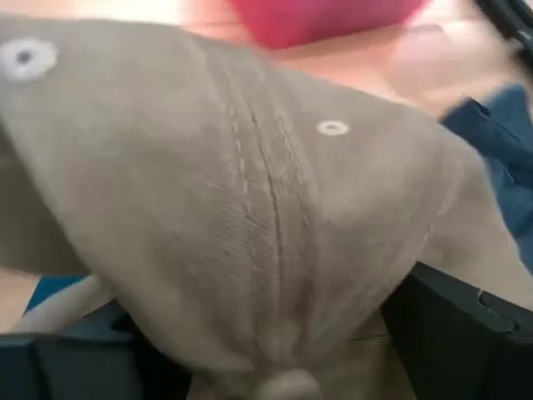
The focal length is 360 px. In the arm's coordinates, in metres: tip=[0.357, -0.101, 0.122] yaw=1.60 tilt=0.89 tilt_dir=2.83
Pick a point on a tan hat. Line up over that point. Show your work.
Tan hat: pixel (173, 168)
Where the gripper would land: (294, 265)
Error right in the image ≈ -0.044 m
Error up in the image ≈ 0.002 m
Image right, in the arm's axes = (cos(yaw), sin(yaw)) = (cos(1.60), sin(1.60)) = (-0.029, 1.000)
Image up, in the arm's axes = (-sin(yaw), cos(yaw)) = (-1.000, -0.029)
Move = error right × image right + error up × image up = -0.044 × (-0.029, 1.000) + 0.002 × (-1.000, -0.029) = (-0.001, -0.044) m
Target = tip + move = (0.357, -0.101) + (-0.001, -0.044) = (0.356, -0.145) m
Length of the move = √((-0.001)² + (-0.044)²) = 0.044 m
Lined up to begin with (within 0.02 m)? 0.044 ≥ 0.02, so no
